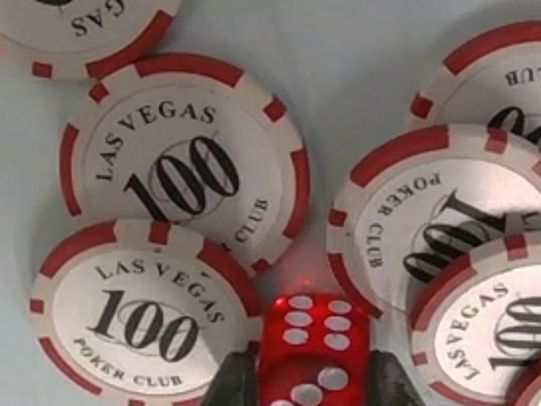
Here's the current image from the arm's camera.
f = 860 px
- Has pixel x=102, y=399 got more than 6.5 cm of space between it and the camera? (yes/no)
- yes
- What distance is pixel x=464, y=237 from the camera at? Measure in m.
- The camera is 0.133 m from pixel x=464, y=237.
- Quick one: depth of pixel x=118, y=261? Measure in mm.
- Depth: 140 mm.
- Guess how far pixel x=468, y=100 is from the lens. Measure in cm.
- I'd say 12.8 cm.
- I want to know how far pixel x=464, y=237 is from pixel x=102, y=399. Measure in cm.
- Straight line: 7.2 cm.
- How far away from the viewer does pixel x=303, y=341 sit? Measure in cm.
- 13.6 cm from the camera.
